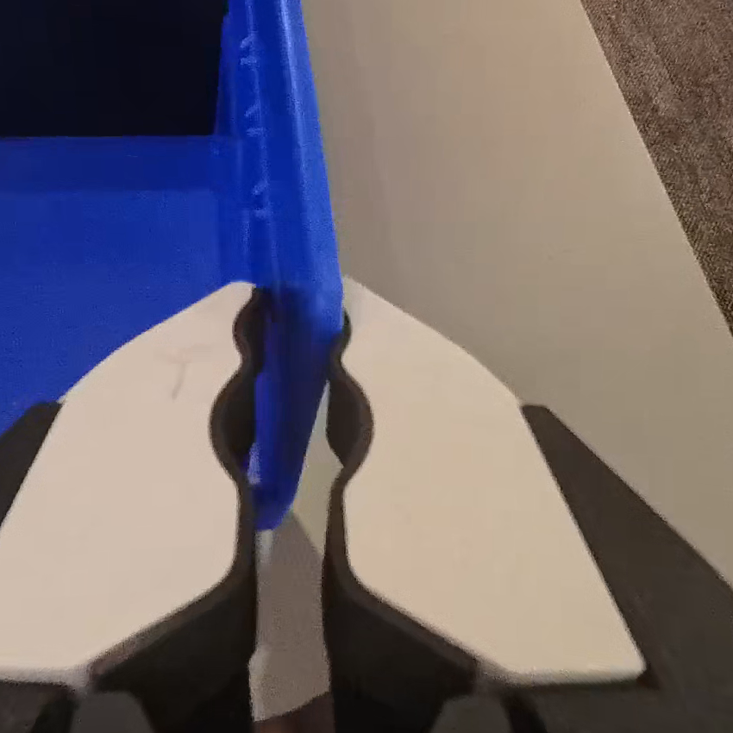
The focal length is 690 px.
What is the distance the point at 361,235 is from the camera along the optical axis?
0.794 feet

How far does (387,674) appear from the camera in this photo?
2.87 inches

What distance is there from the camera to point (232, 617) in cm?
7.0

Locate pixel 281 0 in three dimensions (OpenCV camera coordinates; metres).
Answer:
(-0.018, -0.076, 0.138)

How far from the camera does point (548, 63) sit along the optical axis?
0.30m

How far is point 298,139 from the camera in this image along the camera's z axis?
12.2 cm

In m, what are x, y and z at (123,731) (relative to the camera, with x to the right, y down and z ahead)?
(-0.021, 0.030, 0.057)

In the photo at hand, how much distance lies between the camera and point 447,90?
28.4 centimetres

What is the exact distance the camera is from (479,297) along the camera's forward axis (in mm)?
239

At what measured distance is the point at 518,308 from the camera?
0.787 feet

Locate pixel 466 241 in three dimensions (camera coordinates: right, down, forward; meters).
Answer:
(0.033, -0.046, 0.249)

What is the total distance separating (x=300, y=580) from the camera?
18.6 centimetres
